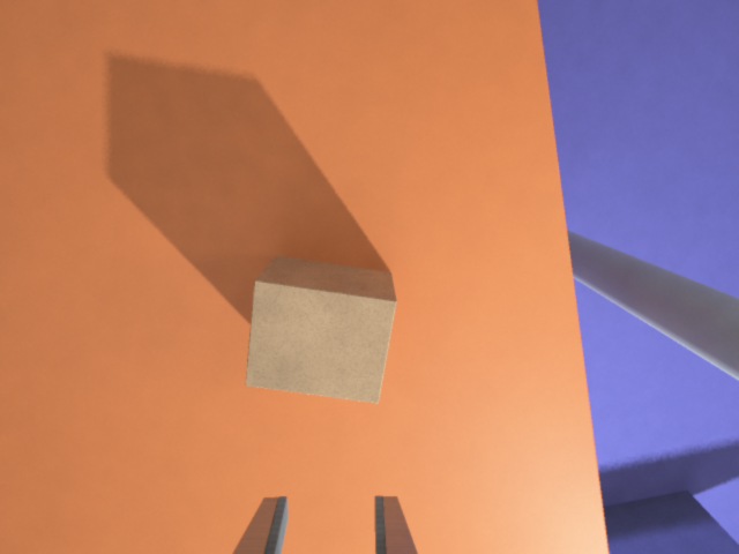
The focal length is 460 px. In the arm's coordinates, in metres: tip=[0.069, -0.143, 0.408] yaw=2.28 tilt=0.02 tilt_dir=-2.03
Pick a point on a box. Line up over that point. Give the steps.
Box: at (320, 329)
Spot straight below the gripper: (357, 257)
Error right in the picture: about -0.028 m
Error up in the picture: about -0.039 m
Picture right, in the arm's axes = (cos(yaw), sin(yaw)) = (cos(2.28), sin(2.28)) = (-0.651, 0.759)
Picture up, in the arm's axes = (-sin(yaw), cos(yaw)) = (-0.759, -0.651)
Move = error right * picture right + error up * picture up = -0.028 * (-0.651, 0.759) + (-0.039) * (-0.759, -0.651) = (0.048, 0.004) m
Goal = tip + move = (0.069, -0.143) + (0.048, 0.004) = (0.117, -0.139) m
Length of the move = sqrt(0.048^2 + 0.004^2) = 0.048 m
Already lined up (within 0.02 m)? 0.048 >= 0.02, so no
